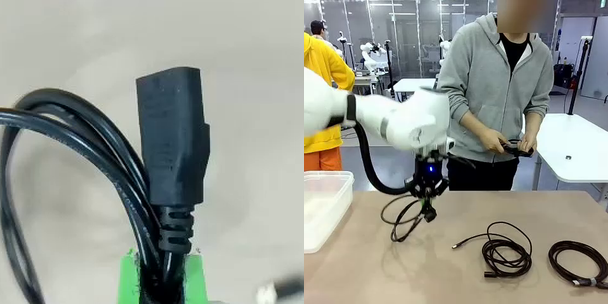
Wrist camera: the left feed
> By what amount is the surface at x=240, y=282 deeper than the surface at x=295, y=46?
Roughly 4.1 cm.
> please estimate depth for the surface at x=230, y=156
Roughly 25.1 cm.
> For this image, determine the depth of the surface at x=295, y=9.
Roughly 22.5 cm.
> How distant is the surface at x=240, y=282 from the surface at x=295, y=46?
Roughly 16.8 cm.
